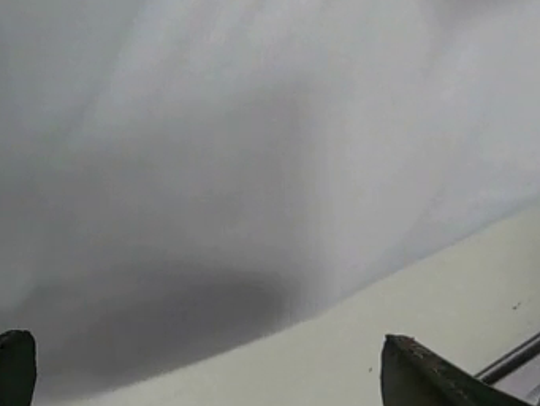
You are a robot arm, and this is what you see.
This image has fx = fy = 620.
Depth of the spot at x=60, y=34 from the viewer? No need to be exact. -> 153 millimetres
I need the depth offset of the spot at x=371, y=348 relative to the spot at x=217, y=302, please. No need to be exact. -> 74 millimetres
Say the depth of the spot at x=67, y=84. No need to be exact. -> 160 millimetres
Between the spot at x=274, y=200 and the spot at x=433, y=368, what's closest to the camera? -> the spot at x=433, y=368
Is the spot at x=360, y=381 less than 200 millimetres out from the lens? -> no
